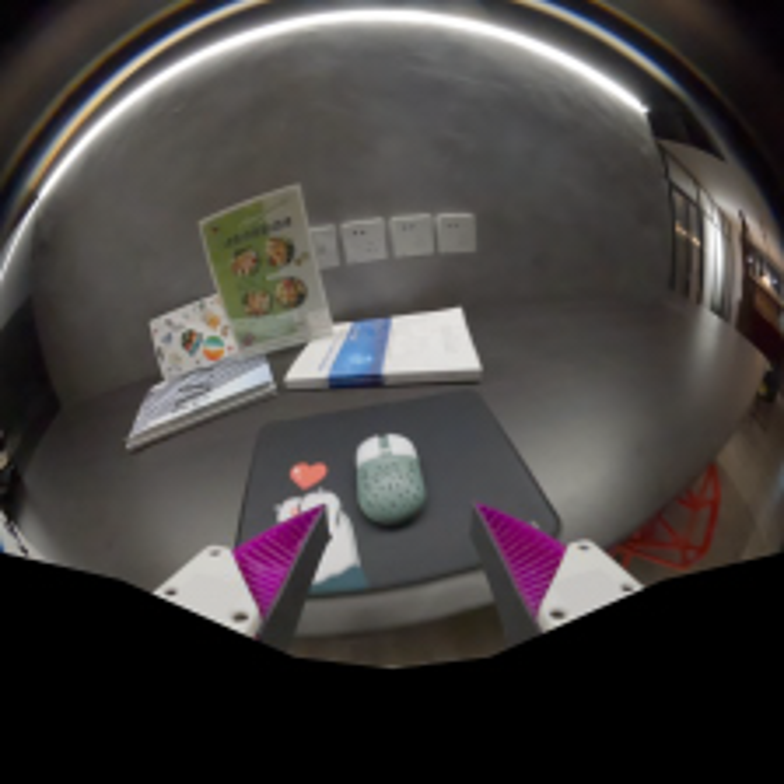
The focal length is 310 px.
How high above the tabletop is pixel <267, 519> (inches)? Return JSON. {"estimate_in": 0.0}
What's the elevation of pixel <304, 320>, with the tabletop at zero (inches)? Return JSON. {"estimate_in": 2.4}
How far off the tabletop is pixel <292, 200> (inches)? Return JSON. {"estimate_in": 11.8}
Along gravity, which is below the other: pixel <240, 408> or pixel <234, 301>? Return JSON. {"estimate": "pixel <240, 408>"}
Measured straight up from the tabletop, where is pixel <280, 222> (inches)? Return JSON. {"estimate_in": 10.4}
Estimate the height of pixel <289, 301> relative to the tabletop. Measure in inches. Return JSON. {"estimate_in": 4.1}
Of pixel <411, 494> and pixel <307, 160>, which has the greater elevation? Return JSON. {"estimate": "pixel <307, 160>"}
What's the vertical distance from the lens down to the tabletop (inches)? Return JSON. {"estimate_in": 9.3}
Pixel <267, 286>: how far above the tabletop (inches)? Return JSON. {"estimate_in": 5.7}
